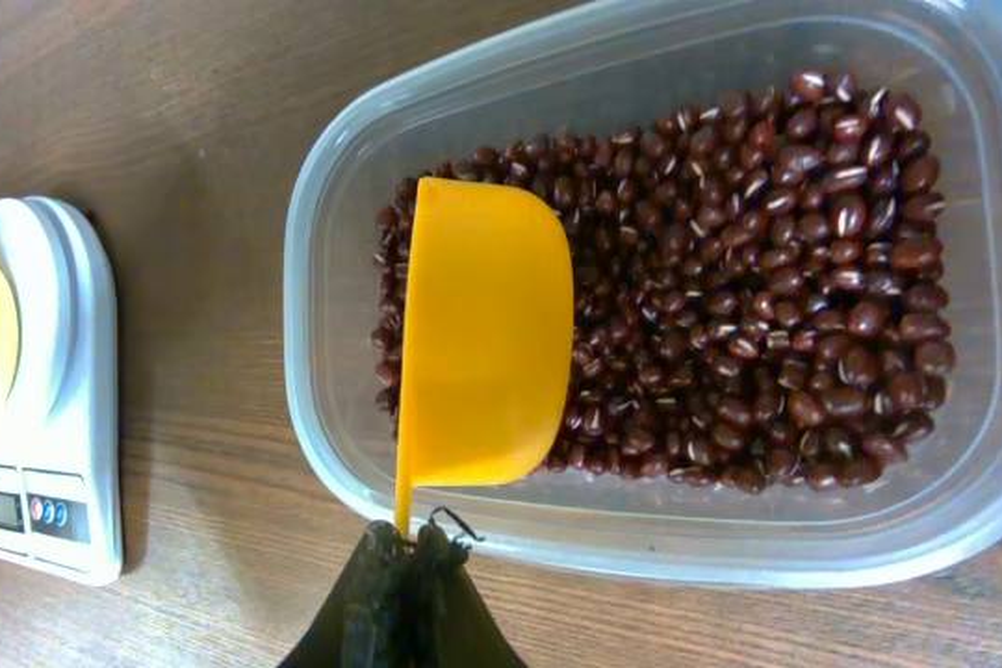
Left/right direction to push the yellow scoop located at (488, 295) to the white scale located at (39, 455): left.
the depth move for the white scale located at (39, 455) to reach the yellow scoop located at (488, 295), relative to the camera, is closer
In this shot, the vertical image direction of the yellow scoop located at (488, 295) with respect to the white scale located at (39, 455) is up.
